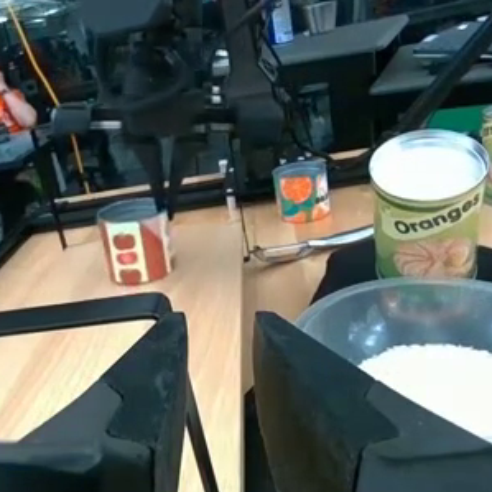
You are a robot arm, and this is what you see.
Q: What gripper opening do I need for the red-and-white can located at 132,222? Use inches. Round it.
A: About 2 in.
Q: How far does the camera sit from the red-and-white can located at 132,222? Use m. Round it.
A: The depth is 0.46 m.
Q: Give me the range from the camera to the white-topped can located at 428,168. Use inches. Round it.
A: The white-topped can located at 428,168 sits about 13 in away.
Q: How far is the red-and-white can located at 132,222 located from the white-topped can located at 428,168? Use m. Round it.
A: roughly 0.23 m
